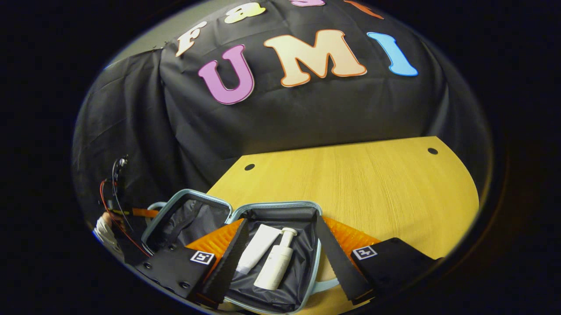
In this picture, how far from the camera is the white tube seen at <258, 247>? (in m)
0.276 meters

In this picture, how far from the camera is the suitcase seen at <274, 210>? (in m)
0.319 meters

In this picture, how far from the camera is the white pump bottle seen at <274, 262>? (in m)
0.222 meters

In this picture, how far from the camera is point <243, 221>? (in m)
0.139 meters

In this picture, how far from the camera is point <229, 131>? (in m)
0.681 meters

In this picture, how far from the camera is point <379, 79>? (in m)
0.385 meters

